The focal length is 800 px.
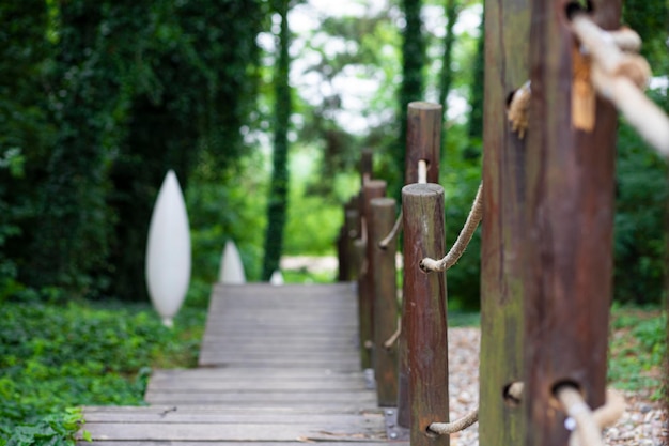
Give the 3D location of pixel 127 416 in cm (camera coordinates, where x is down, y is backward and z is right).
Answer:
(74, -306, -79)

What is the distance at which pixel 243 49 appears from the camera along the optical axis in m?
9.86

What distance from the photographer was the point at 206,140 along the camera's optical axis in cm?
1013

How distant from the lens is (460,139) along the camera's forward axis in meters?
13.8

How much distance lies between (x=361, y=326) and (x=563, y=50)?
157 inches

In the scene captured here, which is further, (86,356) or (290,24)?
(290,24)

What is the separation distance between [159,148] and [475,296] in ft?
14.5

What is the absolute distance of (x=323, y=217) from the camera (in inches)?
781

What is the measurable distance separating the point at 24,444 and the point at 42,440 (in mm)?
112

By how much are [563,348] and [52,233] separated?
24.6 feet

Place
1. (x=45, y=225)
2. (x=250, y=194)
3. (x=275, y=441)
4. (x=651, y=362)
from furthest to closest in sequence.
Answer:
(x=250, y=194)
(x=45, y=225)
(x=651, y=362)
(x=275, y=441)

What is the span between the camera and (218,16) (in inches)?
380

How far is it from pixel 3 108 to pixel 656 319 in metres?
6.31

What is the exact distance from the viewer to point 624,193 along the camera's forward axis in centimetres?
844

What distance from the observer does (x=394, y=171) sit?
1052 centimetres

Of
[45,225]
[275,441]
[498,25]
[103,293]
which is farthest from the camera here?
[103,293]

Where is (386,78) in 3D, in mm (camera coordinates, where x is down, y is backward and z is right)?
(-2884, -15922, 1036)

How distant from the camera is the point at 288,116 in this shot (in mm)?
12000

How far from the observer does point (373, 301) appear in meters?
4.14

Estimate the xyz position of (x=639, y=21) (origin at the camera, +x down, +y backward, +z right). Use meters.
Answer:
(-2.33, -9.25, 3.54)

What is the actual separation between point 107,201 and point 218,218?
4115 mm

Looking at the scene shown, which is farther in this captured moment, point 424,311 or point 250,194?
point 250,194

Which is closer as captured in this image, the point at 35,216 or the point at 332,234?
the point at 35,216
